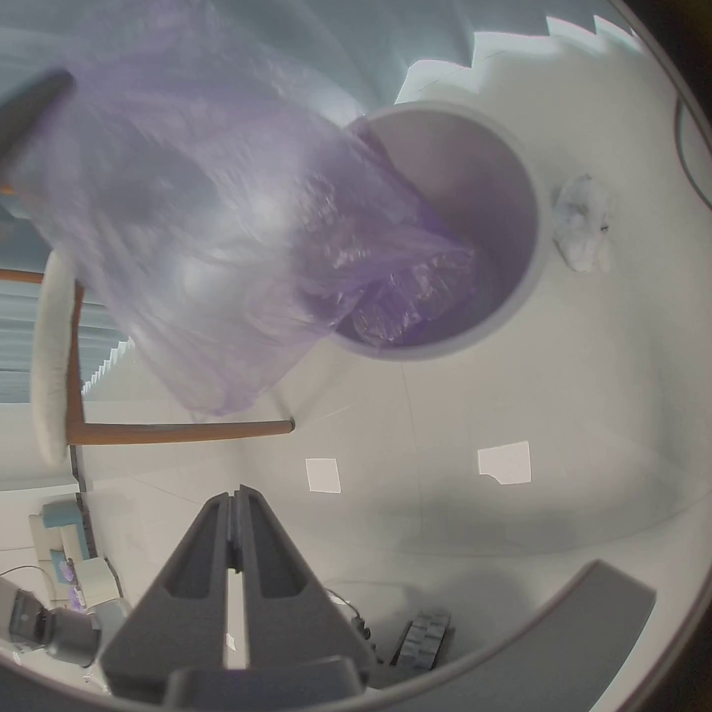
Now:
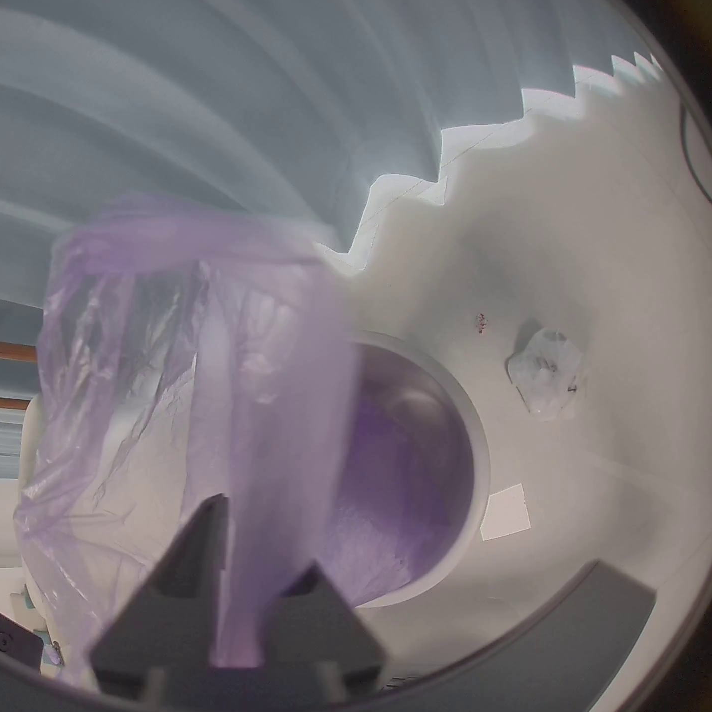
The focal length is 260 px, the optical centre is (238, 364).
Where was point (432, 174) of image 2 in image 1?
[466, 61]
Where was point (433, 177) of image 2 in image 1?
[467, 64]
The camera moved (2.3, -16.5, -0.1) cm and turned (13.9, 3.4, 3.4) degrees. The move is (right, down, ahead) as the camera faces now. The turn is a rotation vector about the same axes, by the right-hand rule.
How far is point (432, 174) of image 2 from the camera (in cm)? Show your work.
Same point in image 1: (466, 61)
Lens distortion: too large to triangulate
Depth ≈ 30.6 cm
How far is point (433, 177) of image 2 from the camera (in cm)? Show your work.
Same point in image 1: (467, 64)
Lens distortion: too large to triangulate
Depth ≈ 30.9 cm
